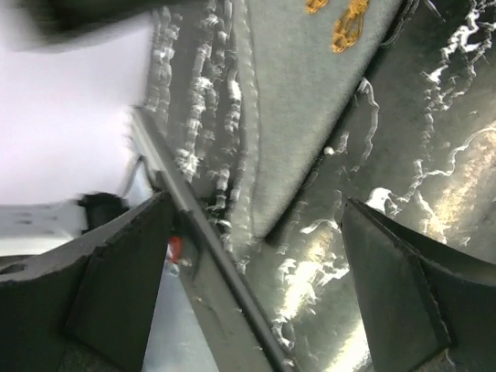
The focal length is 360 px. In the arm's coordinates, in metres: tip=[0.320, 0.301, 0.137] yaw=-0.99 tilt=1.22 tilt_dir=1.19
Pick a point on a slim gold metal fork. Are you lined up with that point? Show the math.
Slim gold metal fork: at (349, 25)
Spot straight below the gripper: (425, 187)
Offset right in the image ≈ -0.050 m
Offset up in the image ≈ 0.112 m
Image right, in the arm's axes = (cos(yaw), sin(yaw)) = (cos(-0.99), sin(-0.99)) = (0.549, -0.836)
Image up, in the arm's axes = (-sin(yaw), cos(yaw)) = (0.836, 0.549)
Move = offset right × image right + offset up × image up = -0.050 × (0.549, -0.836) + 0.112 × (0.836, 0.549) = (0.066, 0.103) m
Goal = tip + move = (0.320, 0.301) + (0.066, 0.103) = (0.386, 0.404) m
Distance to move = √(0.066² + 0.103²) = 0.122 m
Lined up (within 0.02 m)? 0.122 ≥ 0.02, so no
